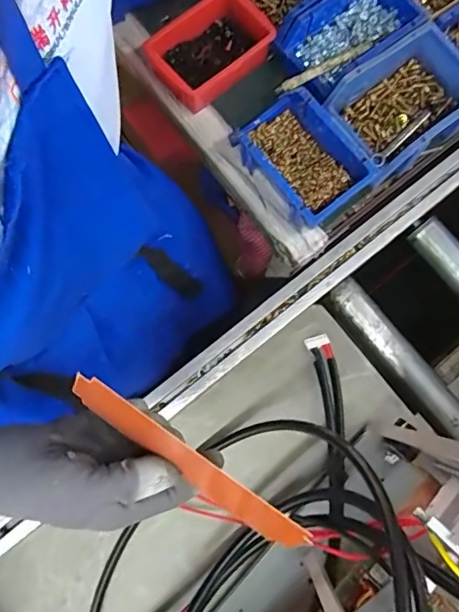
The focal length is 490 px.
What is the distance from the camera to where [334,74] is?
23.98 inches

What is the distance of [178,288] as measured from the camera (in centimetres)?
57.6

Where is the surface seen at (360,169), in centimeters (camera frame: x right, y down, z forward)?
(15.0, -15.7, 55.1)

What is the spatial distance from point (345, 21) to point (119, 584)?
0.74 meters

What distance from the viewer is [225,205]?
876mm

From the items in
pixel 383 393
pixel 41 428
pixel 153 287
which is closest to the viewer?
pixel 41 428

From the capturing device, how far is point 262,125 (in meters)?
0.60

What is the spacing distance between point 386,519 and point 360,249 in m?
0.36

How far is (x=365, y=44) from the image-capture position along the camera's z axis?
24.09 inches

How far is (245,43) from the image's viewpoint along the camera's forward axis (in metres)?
0.62

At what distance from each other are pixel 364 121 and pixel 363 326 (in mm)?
264

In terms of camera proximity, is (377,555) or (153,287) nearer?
(377,555)

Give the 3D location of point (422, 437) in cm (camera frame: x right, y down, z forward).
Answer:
(23.1, 15.7, 58.7)

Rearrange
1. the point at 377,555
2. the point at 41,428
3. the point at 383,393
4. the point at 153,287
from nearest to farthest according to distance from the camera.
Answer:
the point at 41,428 < the point at 377,555 < the point at 153,287 < the point at 383,393

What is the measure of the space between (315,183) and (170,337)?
0.26 m

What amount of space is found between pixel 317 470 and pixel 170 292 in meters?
0.27

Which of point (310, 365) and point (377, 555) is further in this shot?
point (310, 365)

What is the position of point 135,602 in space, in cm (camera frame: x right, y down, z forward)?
(-10.4, 32.8, 56.9)

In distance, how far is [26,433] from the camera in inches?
13.32

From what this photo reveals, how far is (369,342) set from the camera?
62.9 centimetres

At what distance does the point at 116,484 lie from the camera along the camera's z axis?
1.055 ft

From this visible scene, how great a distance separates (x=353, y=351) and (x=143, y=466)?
1.150 ft

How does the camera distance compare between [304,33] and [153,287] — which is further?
[304,33]
